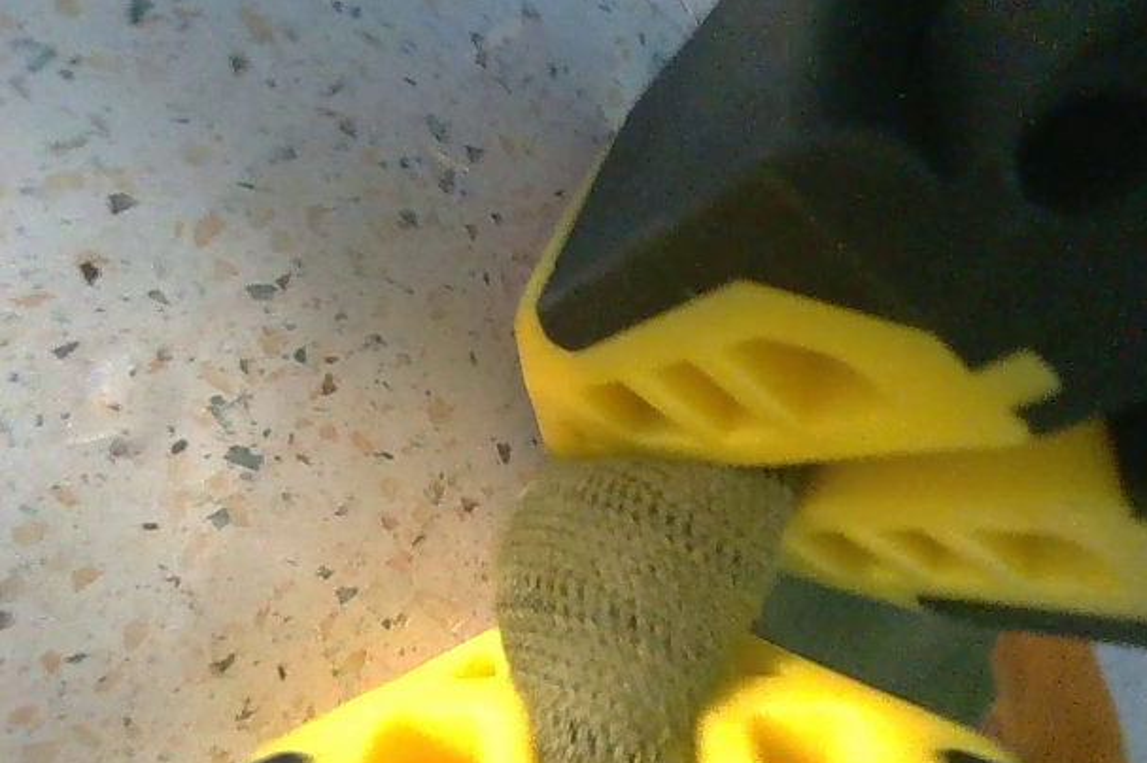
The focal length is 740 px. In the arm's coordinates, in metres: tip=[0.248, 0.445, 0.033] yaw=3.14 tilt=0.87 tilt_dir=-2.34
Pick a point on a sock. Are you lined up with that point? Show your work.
Sock: pixel (632, 597)
Going straight down, the gripper lands at: (530, 645)
Gap right in the picture ≈ -0.013 m (measured parallel to the ground, though from here the point appears right of the landing spot)
Gap up in the picture ≈ 0.013 m
Picture right, in the arm's axes = (cos(yaw), sin(yaw)) = (cos(3.14), sin(3.14)) = (-1.000, 0.002)
Picture up, in the arm's axes = (-sin(yaw), cos(yaw)) = (-0.002, -1.000)
Move = gap right · picture right + gap up · picture up = -0.013 · (-1.000, 0.002) + 0.013 · (-0.002, -1.000) = (0.013, -0.013) m
New position = tip + move = (0.248, 0.445) + (0.013, -0.013) = (0.261, 0.432) m
Length of the move = √(0.013² + (-0.013)²) = 0.018 m
Lined up (within 0.02 m)? 0.018 < 0.02, so yes
